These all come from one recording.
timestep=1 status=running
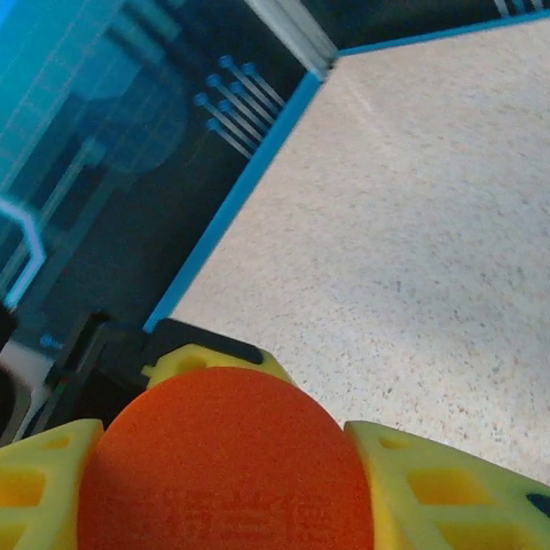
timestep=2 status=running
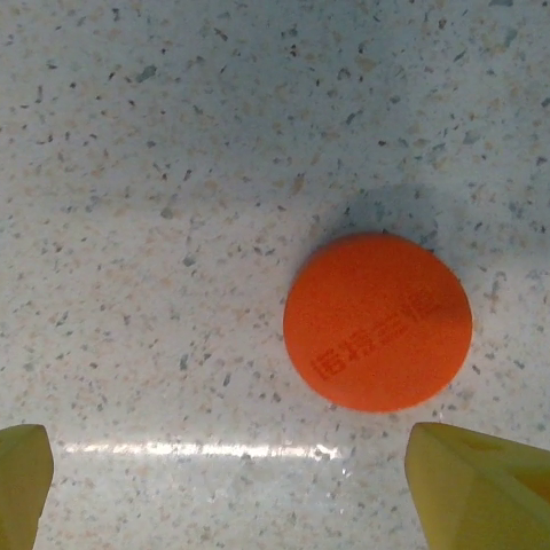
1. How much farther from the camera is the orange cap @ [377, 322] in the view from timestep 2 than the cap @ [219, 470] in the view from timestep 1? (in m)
0.052
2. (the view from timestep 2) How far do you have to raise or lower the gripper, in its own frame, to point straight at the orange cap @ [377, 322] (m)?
0.007 up
